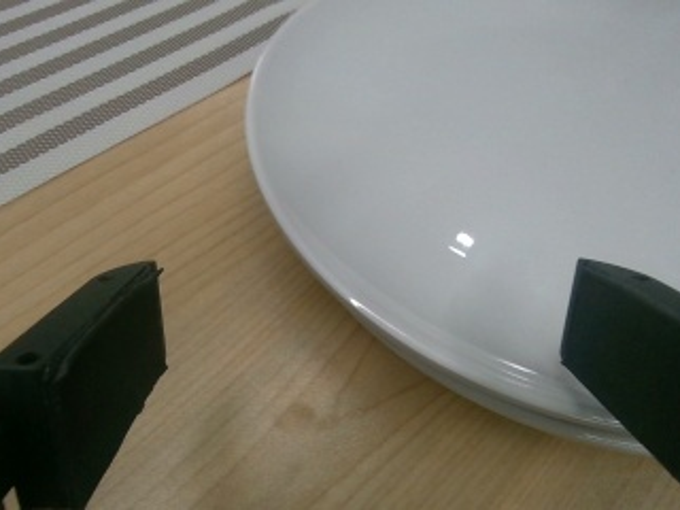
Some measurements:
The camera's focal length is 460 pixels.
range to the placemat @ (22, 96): 7 inches
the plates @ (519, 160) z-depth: 7 inches
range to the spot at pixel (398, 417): 5 inches
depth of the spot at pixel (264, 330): 5 inches
